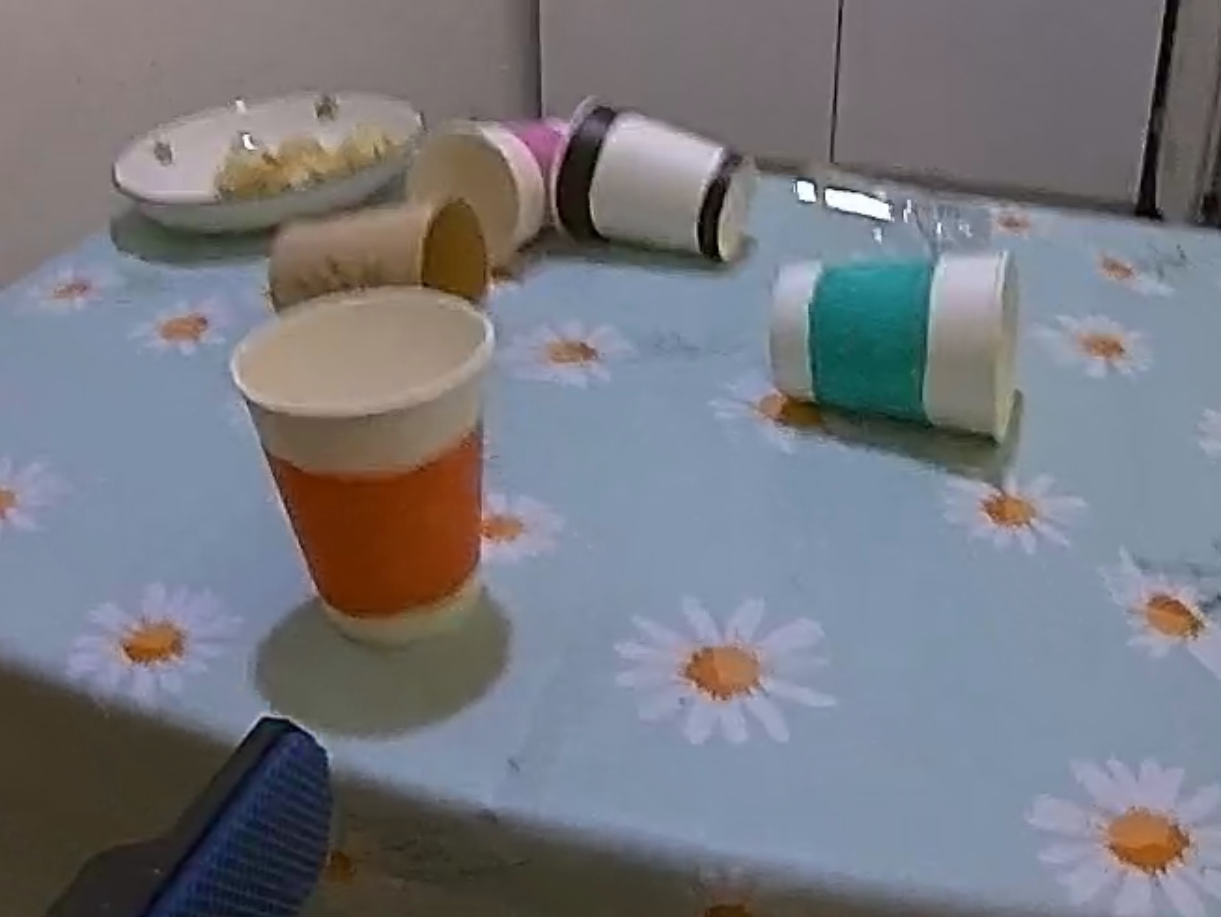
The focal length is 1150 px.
Q1. If you stood behind the lens, would the brown paper cup at (398, 243) be on your right compared to the teal-banded cup at (906, 335)?
A1. no

Q2. To push the brown paper cup at (398, 243) away from the teal-banded cup at (906, 335), which side of the brown paper cup at (398, 243) does my hand go on, left or right, from the camera's view?
A2. right

